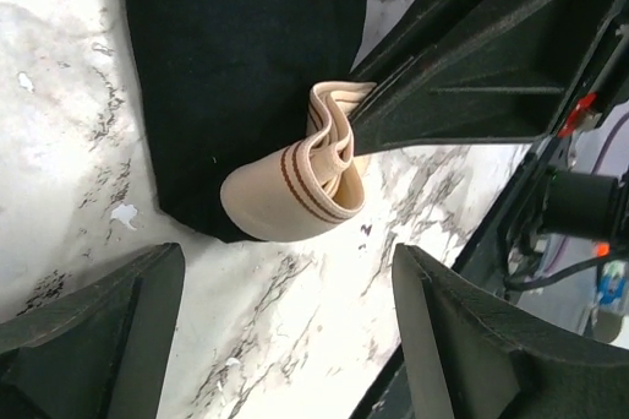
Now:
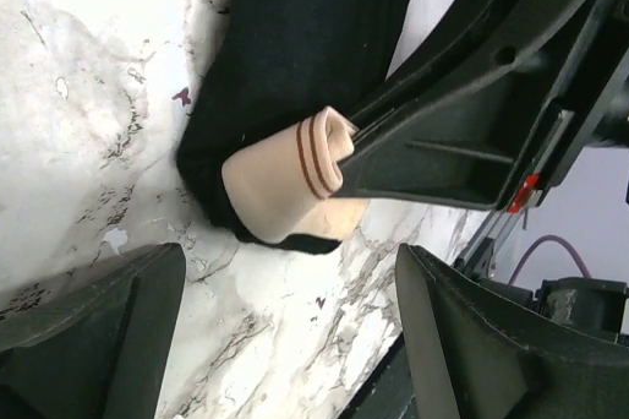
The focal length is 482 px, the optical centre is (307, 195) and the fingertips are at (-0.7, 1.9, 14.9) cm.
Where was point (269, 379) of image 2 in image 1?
[322, 311]
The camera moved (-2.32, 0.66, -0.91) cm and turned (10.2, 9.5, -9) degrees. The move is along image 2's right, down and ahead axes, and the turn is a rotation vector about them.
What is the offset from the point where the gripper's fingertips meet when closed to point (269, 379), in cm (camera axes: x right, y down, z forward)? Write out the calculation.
In image 1: (322, 311)
Lens distortion: small
Without the rotation = (322, 311) rotated by (-10.2, -9.5, 9) degrees = (213, 403)
Disparity in x = 213 - 269 = -56 px
Pixels from centre = 213 - 307 = -94 px
Depth = (focal length * move right - pixels from centre * move ahead) / disparity = (482 * (-2.32) - (-94) * (-0.91)) / (-56) = (-1118.24 - 85.54) / (-56) = -1203.78 / (-56) = 21.5 cm
Right of the camera = (x - centre x) * depth / focal length = (269 - 307) * 21.5 / 482 = -1.7 cm
Down from the camera = (y - centre y) * depth / focal length = (379 - 195) * 21.5 / 482 = 8.2 cm
From the fingertips = (right, down, depth) - fingertips = (-1.7, 8.2, 21.5) - (-0.7, 1.9, 14.9) = (-1.0, 6.3, 6.6) cm
Would closing now pinch that exact spot? no
